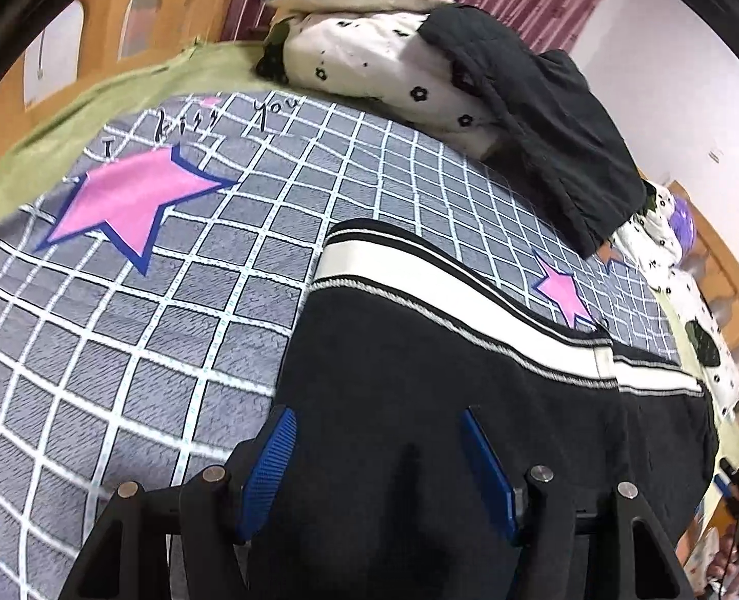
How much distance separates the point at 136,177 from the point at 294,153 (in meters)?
0.159

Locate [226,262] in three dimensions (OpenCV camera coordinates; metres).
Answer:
(-0.095, -0.027, 0.195)

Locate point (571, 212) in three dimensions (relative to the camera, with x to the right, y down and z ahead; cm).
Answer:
(31.1, -14.4, 40.7)

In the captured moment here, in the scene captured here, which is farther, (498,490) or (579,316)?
(579,316)

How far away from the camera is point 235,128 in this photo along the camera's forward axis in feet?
1.017

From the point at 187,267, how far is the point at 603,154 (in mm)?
604

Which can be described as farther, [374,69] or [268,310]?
[374,69]

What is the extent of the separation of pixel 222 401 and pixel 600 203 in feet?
1.898

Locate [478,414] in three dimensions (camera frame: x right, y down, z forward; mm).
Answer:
(38, 39, 100)

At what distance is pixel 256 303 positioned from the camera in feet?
0.604

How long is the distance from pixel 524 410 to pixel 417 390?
0.073m

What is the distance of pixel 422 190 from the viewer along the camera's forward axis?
0.357 meters

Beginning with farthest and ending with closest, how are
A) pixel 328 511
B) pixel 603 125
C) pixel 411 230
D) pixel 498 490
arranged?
1. pixel 603 125
2. pixel 411 230
3. pixel 328 511
4. pixel 498 490

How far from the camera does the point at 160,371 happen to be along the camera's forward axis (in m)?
0.137

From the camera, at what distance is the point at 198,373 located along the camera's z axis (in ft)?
0.474

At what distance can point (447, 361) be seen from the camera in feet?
0.530

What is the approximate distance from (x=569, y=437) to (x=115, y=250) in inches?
13.29

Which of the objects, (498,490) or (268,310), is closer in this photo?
(498,490)

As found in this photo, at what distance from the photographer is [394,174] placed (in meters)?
0.354

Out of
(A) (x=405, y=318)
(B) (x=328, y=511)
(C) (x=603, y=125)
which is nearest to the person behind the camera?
(B) (x=328, y=511)

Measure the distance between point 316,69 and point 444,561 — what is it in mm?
608

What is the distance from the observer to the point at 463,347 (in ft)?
0.563

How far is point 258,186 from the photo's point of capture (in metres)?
0.254
